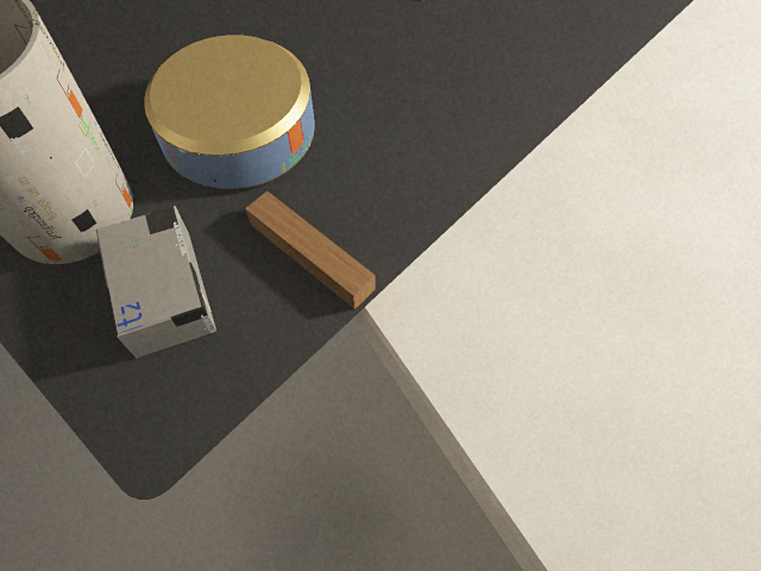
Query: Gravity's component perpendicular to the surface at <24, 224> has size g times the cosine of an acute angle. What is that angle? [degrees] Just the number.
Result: 88
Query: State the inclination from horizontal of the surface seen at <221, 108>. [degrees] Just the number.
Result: 0
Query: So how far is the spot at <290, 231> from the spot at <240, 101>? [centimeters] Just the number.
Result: 7.3
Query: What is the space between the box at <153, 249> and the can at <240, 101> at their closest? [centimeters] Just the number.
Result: 2.8
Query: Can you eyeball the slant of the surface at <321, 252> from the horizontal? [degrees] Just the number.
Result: 0
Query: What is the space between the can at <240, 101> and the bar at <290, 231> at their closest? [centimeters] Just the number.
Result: 1.3
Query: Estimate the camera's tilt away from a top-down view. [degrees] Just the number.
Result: 29
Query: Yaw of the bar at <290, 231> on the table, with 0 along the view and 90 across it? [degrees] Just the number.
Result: 48
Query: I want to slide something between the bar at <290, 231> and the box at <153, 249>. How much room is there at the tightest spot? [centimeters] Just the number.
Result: 3.1
